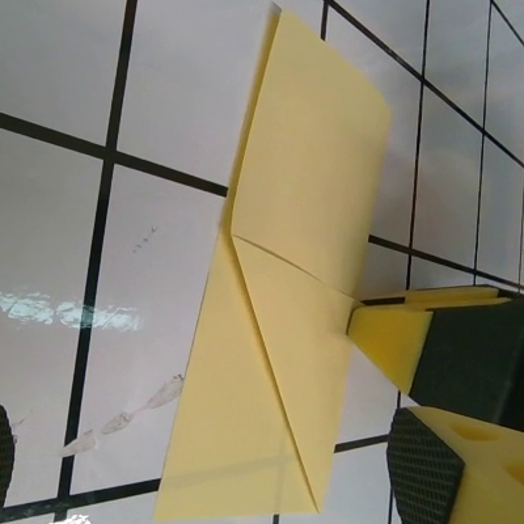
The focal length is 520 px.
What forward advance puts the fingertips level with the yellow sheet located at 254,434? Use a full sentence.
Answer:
Along where the gripper points, the separation between its tips and the yellow sheet located at 254,434 is 7.6 centimetres.
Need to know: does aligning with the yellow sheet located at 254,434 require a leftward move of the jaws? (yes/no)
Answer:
No
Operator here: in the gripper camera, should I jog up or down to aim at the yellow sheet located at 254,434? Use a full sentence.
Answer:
To aim directly at the yellow sheet located at 254,434, the end effector must shift, in its own camera frame, down.
